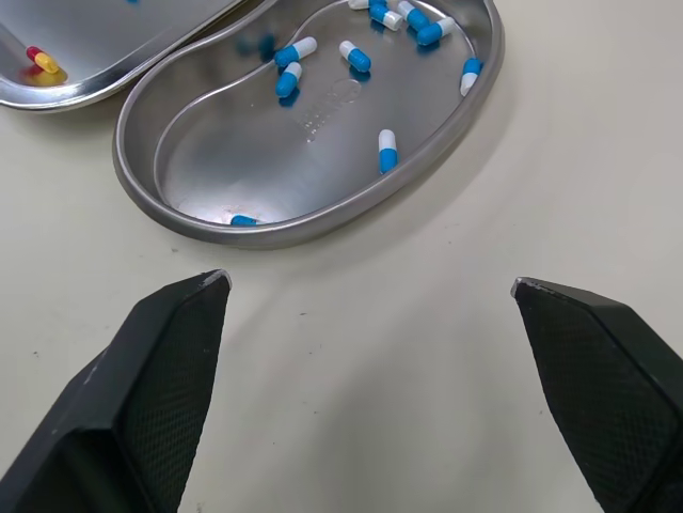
pixel (x=392, y=285) depth value ... 15.8 cm.
distance from pixel (x=371, y=372) to pixel (x=392, y=285) ... 3.3 cm.
pixel (x=151, y=245) camera distance ... 17.5 cm.
closer to viewer pixel (x=371, y=372) vs pixel (x=324, y=241) ... Pixel (x=371, y=372).
nearest to cam (pixel (x=200, y=424)|pixel (x=187, y=150)) ... Pixel (x=200, y=424).
pixel (x=337, y=329) distance from viewpoint ... 15.1 cm.
